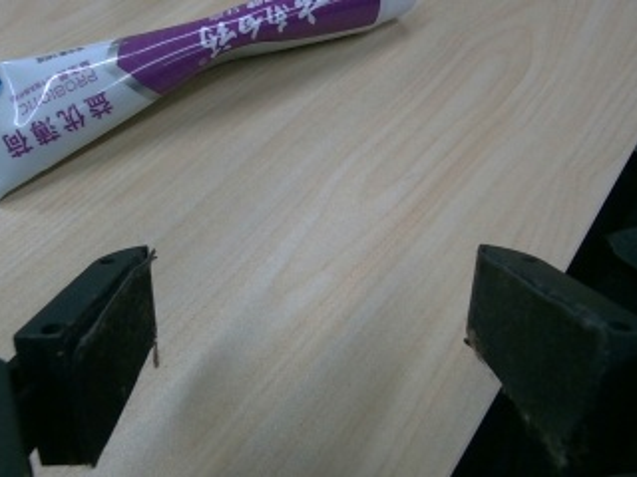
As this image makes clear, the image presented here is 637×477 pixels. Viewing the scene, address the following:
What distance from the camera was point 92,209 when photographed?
0.14 meters

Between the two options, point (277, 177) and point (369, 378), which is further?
point (277, 177)

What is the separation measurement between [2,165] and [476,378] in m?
0.17

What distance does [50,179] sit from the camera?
150 mm

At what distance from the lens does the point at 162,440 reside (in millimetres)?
111

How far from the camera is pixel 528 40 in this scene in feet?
0.67

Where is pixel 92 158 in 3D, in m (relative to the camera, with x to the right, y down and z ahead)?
(-0.085, -0.030, 0.156)

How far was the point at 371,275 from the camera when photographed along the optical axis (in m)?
0.14

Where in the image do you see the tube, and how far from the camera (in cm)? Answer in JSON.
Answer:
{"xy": [156, 74], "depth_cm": 14.8}

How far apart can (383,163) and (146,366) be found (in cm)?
10.6

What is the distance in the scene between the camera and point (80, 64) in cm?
14.0

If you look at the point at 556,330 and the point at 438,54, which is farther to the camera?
the point at 438,54

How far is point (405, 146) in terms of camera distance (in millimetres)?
167

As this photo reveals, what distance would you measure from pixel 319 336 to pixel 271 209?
0.05m

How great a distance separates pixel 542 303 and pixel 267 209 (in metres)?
0.09

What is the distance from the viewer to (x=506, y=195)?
0.16 metres

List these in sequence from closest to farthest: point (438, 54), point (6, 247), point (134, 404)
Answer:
point (134, 404) < point (6, 247) < point (438, 54)

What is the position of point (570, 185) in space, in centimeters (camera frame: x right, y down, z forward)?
(8.9, -1.9, 16.2)
